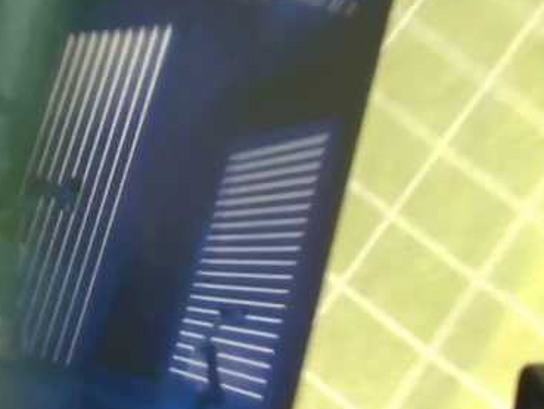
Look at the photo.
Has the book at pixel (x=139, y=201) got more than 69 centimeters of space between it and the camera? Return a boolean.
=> False
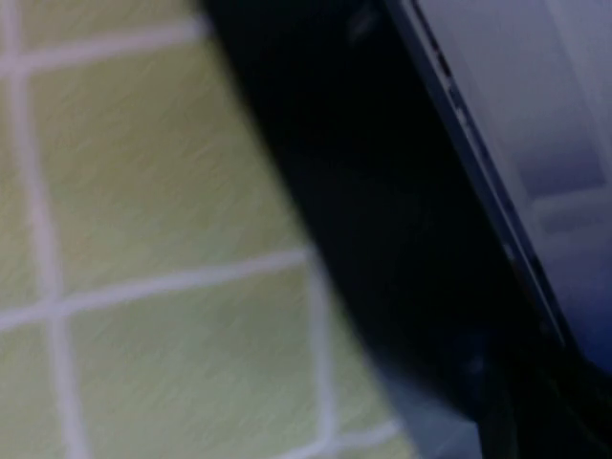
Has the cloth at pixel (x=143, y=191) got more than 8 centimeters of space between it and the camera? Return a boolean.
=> True
